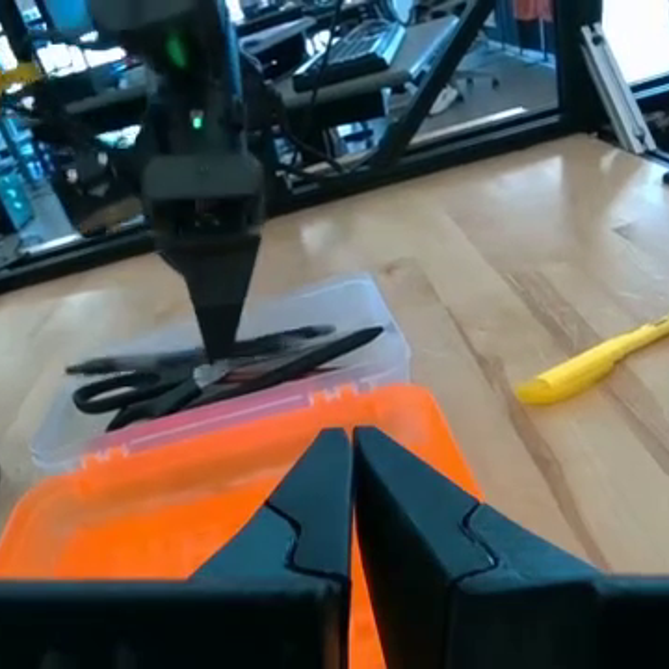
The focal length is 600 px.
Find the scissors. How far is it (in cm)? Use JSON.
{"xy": [155, 389], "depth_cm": 39.1}
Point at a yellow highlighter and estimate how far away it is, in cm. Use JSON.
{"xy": [575, 374], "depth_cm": 31.7}
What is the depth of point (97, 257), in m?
0.734
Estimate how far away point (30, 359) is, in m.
0.553
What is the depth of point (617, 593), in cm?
3.5
